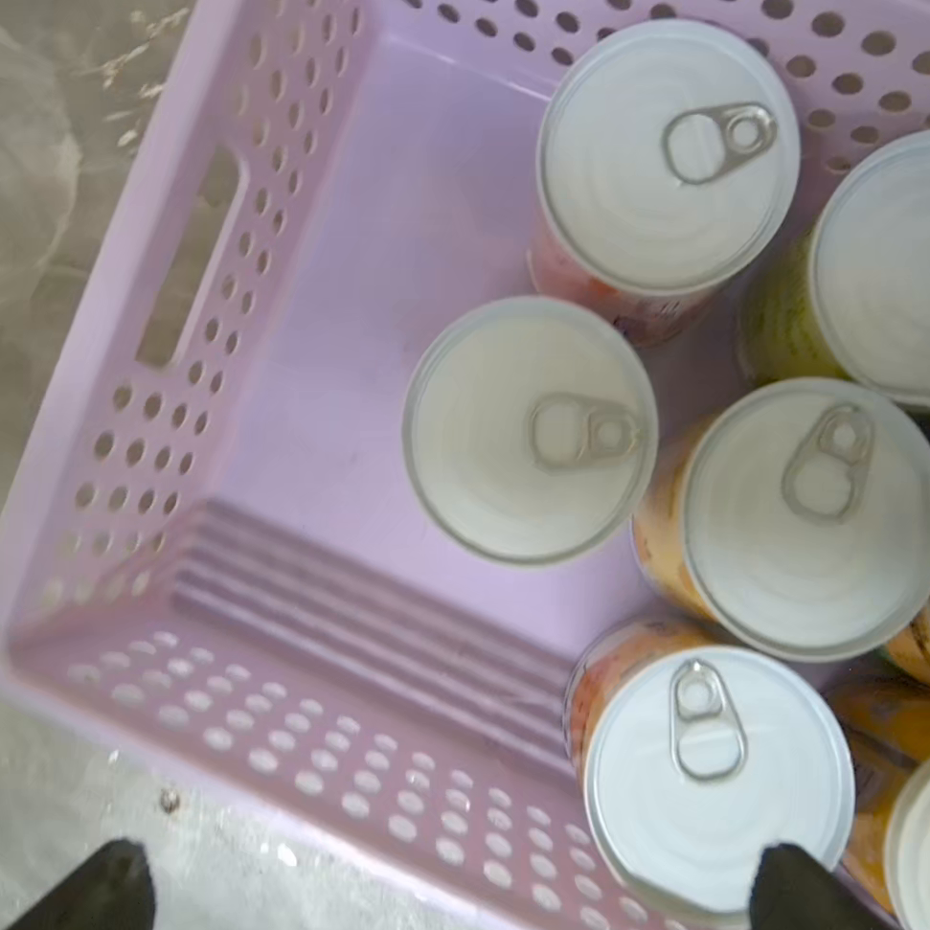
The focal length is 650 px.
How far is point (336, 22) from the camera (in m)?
0.225
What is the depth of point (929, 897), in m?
0.171
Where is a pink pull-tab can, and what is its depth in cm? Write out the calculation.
Pixel: (667, 144)
Edge pixels: (546, 113), (770, 238)
Apparent span = √((770 − 546)² + (238 − 113)²) = 257 px
Real span ≈ 7.5 cm
Distance from the camera = focal length × real span ÷ apparent span = 650 × 7.5 ÷ 257 = 19.0 cm
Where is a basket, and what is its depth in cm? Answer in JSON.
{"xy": [233, 607], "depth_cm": 26.0}
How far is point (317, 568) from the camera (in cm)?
25.7
